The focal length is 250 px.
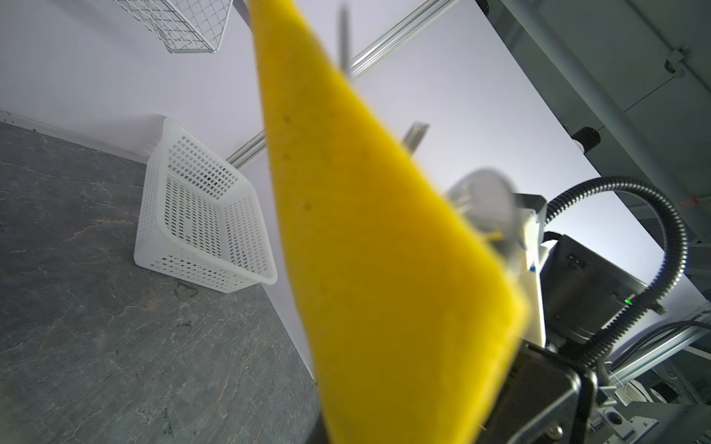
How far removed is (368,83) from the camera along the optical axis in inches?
29.93

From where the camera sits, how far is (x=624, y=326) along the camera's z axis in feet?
0.531

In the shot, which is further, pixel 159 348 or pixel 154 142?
pixel 154 142

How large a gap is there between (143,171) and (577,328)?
0.730 m

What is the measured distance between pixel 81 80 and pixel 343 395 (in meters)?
0.605

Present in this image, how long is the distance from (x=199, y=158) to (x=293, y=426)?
601 millimetres

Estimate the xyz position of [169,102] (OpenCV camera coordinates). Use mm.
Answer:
(-397, -226, 519)

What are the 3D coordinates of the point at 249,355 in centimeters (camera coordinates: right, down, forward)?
(-22.4, 25.9, 50.7)

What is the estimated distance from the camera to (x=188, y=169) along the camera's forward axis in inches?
24.09

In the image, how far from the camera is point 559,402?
10.9cm

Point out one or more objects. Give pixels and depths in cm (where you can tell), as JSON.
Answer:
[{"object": "white perforated basket", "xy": [200, 215], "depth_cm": 61.8}, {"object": "napkin", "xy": [384, 269]}]

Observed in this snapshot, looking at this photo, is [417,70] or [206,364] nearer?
[206,364]

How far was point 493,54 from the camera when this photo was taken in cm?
72.6

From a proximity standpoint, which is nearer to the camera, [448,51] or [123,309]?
[123,309]

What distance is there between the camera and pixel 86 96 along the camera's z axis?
0.417 m

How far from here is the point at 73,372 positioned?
0.273 m

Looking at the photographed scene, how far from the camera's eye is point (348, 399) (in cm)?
7.2

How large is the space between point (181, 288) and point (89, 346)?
0.526ft
